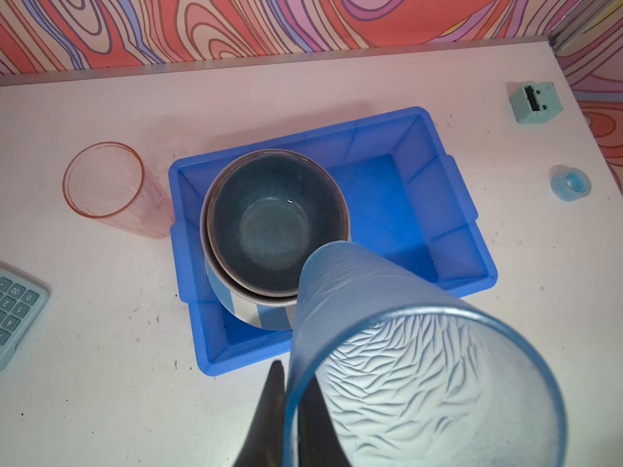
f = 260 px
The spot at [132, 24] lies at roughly 16 in from the camera.
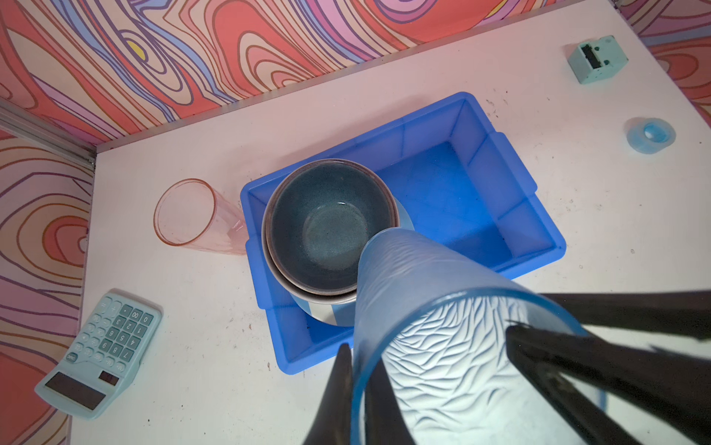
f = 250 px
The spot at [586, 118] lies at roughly 17 in from the camera.
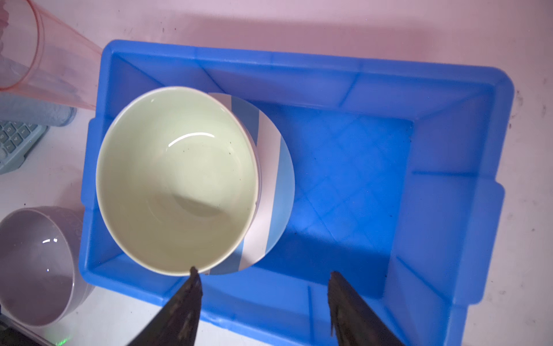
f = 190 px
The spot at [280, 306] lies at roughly 8 in from the camera.
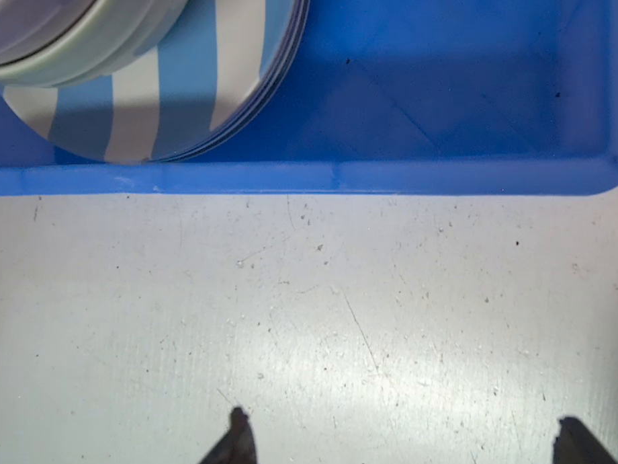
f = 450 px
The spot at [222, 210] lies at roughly 12 in from the camera.
